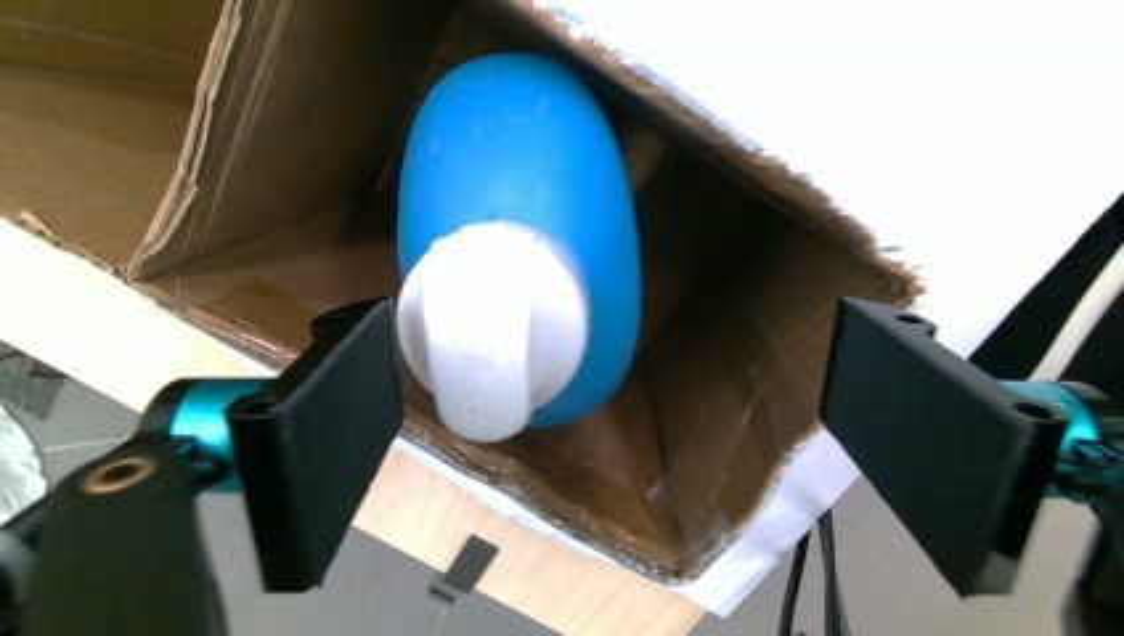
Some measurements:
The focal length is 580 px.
Input: Find the real distance, not the image one, between the white cap near column 494, row 308 and the bottle near column 518, row 218.
Output: Straight line: 2.5 centimeters.
Input: whats closer to the camera the box near column 213, row 181 or the white cap near column 494, row 308
Output: Going with the white cap.
Input: Looking at the bottle near column 518, row 218, how wide is it?
Output: Just about 5.1 centimeters.
Input: What's the range from the camera to the bottle near column 518, row 218?
Output: I'd estimate 10.8 centimeters.
